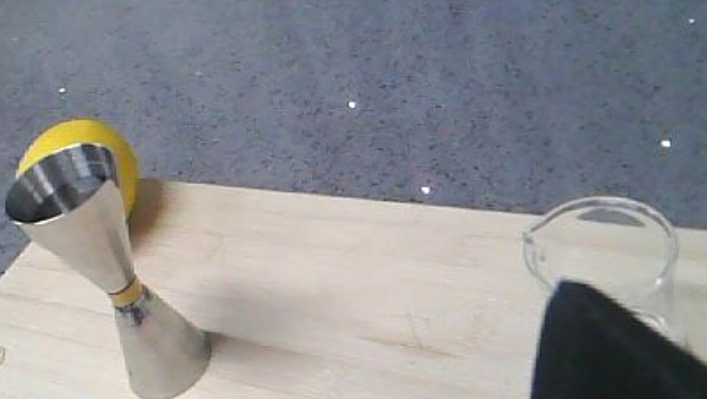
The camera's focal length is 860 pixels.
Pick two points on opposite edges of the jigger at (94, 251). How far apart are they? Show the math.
True span: about 12.2 cm
Opposite edges: (46, 155), (168, 398)
Span in pixels = sqrt((168 - 46)^2 + (398 - 155)^2) = 272 px
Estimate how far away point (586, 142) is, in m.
0.46
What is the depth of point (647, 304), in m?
0.33
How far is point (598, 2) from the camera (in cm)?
55.2
